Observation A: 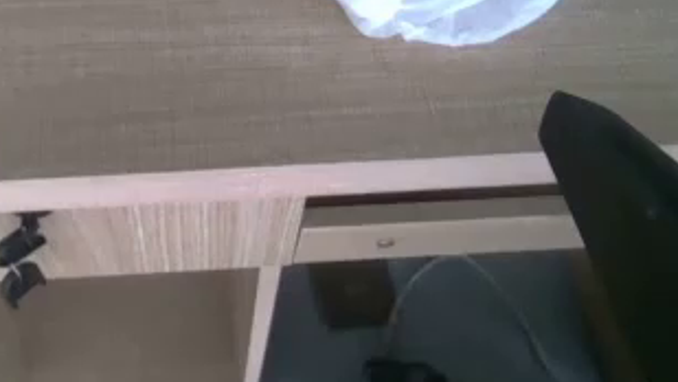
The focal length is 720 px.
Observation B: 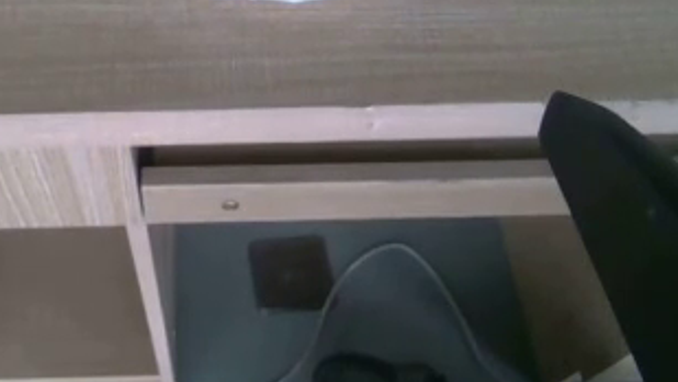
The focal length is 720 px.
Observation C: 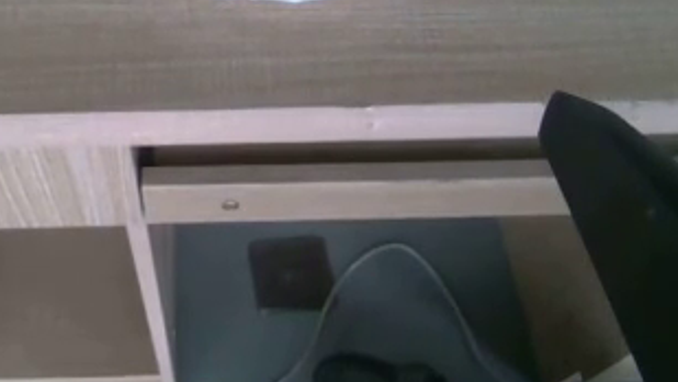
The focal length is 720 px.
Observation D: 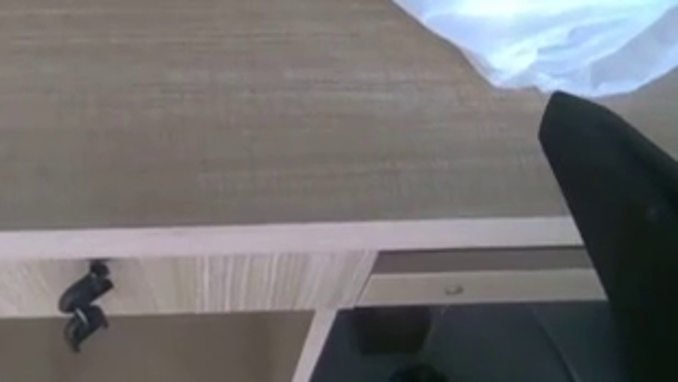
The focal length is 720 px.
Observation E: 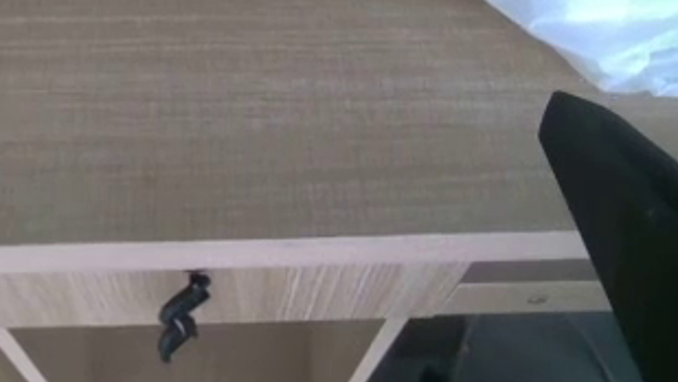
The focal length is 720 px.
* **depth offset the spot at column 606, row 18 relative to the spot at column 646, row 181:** 226 mm
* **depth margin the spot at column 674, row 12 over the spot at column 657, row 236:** 230 mm
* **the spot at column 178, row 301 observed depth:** 329 mm
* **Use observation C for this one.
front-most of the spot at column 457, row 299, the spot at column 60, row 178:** the spot at column 60, row 178
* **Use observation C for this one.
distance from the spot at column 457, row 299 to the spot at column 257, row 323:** 273 mm
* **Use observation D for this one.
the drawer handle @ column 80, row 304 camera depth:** 330 mm
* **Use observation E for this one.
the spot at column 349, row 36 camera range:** 367 mm
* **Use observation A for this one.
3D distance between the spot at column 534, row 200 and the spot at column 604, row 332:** 670 mm
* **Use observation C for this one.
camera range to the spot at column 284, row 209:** 457 mm
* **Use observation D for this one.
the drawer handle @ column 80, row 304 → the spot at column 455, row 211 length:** 175 mm
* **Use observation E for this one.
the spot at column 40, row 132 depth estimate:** 309 mm
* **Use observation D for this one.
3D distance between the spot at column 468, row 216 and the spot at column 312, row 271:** 100 mm
